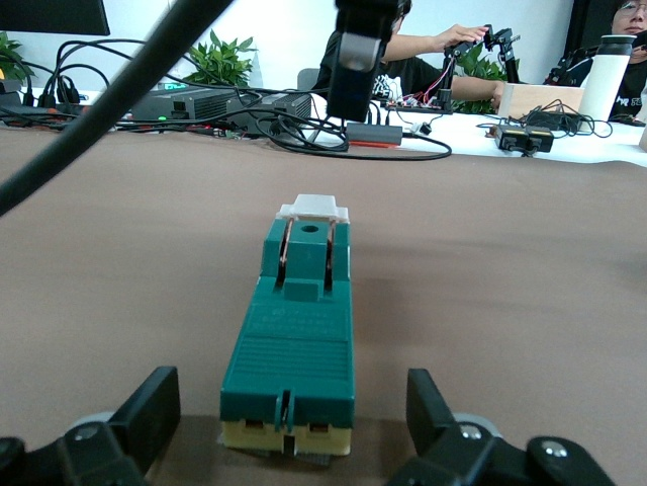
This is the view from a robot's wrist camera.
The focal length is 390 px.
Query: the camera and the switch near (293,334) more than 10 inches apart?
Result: no
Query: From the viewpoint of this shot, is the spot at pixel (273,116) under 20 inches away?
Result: no
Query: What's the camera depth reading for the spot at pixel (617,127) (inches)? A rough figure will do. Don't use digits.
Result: forty-three inches
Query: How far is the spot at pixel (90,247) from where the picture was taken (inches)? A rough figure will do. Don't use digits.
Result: eleven inches
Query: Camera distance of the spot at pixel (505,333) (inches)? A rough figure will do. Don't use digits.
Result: eight inches
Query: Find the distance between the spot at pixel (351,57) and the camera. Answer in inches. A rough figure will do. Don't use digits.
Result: nine inches
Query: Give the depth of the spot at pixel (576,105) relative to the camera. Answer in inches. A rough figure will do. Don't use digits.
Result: forty-two inches
